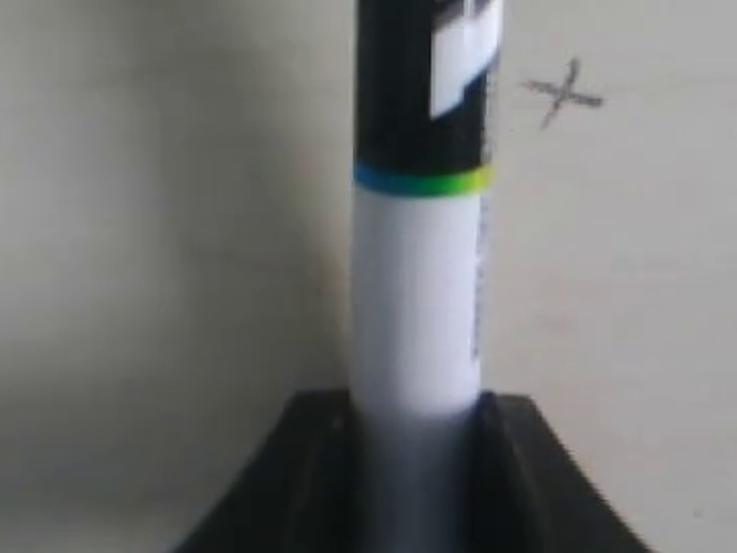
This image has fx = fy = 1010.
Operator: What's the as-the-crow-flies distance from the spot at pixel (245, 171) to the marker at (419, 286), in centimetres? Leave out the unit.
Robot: 3.3
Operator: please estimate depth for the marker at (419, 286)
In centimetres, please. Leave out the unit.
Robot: 9.7
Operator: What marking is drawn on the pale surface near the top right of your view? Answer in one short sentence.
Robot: A dark cross shaped like an X is drawn on the surface.
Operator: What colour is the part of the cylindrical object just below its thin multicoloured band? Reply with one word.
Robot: White
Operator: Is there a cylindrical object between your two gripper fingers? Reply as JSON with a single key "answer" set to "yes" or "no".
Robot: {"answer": "yes"}
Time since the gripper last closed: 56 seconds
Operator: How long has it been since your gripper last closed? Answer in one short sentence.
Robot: It has been 56 seconds since my gripper last closed.
